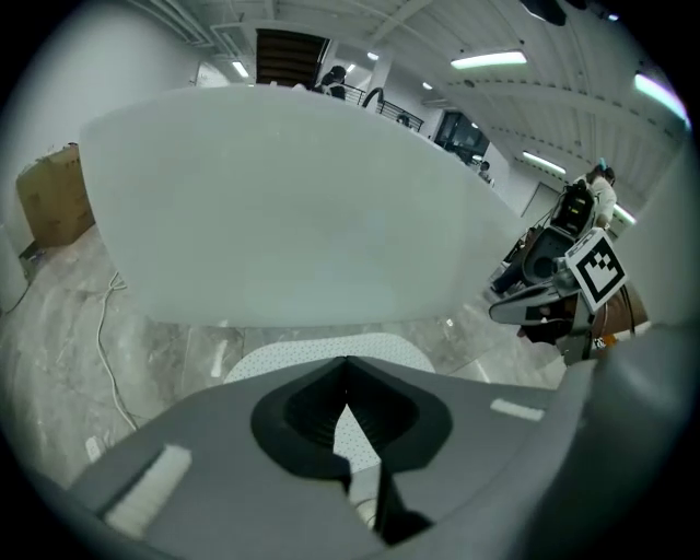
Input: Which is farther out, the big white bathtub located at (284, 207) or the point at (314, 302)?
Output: the point at (314, 302)
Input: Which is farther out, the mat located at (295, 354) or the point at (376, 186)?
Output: the mat located at (295, 354)
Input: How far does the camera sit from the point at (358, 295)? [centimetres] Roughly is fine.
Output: 49 cm
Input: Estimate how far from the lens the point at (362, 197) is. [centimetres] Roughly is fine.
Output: 29 cm
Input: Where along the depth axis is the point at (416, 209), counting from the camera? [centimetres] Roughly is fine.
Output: 34 cm
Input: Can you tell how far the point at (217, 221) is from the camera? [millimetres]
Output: 250 mm
